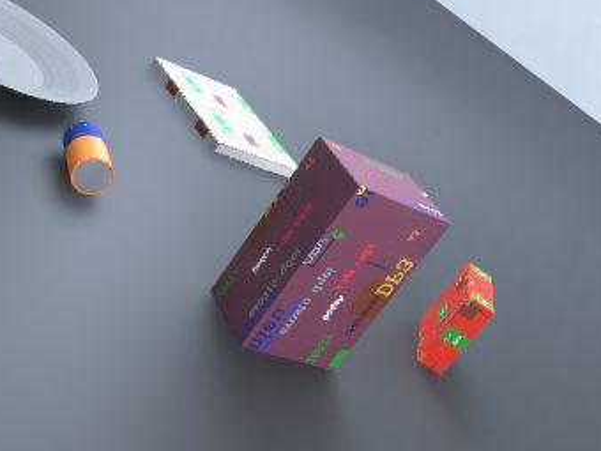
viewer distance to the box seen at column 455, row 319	86.7 cm.
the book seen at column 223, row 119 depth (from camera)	108.6 cm.
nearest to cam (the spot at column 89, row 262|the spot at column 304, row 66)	The spot at column 89, row 262.
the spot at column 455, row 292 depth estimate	91.7 cm.
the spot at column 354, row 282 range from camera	71.2 cm.
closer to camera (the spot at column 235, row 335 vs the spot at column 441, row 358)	The spot at column 235, row 335.
